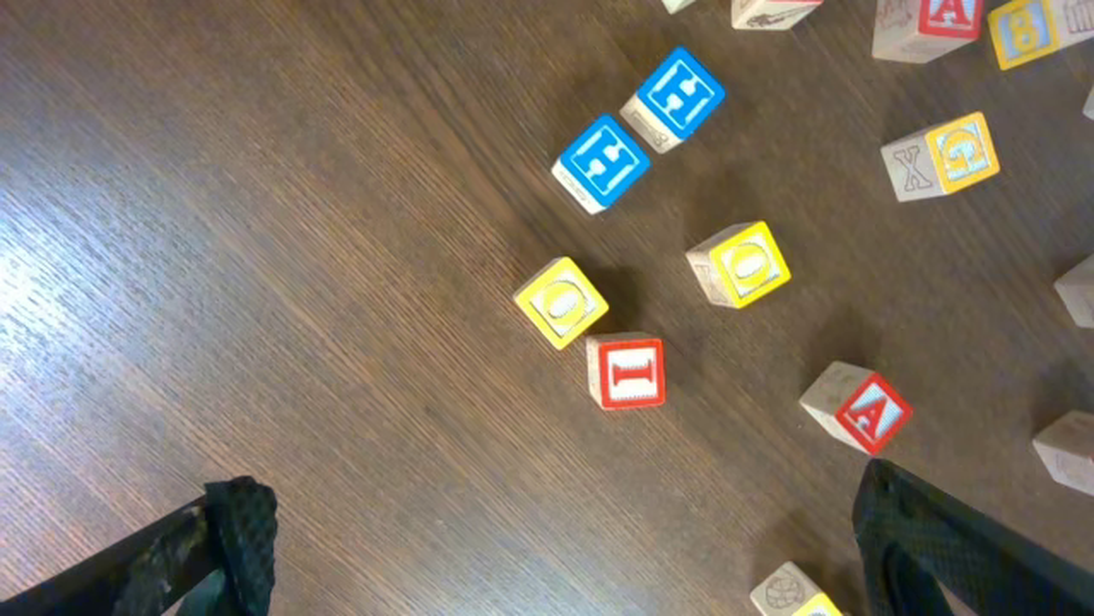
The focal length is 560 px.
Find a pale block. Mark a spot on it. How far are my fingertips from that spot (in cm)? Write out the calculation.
Where the fingertips would meet: pixel (542, 506), depth ≈ 9.5 cm
Pale block: pixel (1065, 438), depth ≈ 29.5 cm
Ahead = object depth − fingertip depth = 29.5 − 9.5 = 20.0 cm
Right of the fingertips ≈ 27.9 cm
Down from the fingertips ≈ 3.6 cm
Distance = √(ahead² + right² + down²) = √(20.0² + 27.9² + 3.6²) = 34.5 cm
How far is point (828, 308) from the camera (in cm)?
29.0
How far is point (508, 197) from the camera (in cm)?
26.9
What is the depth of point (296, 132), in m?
0.256
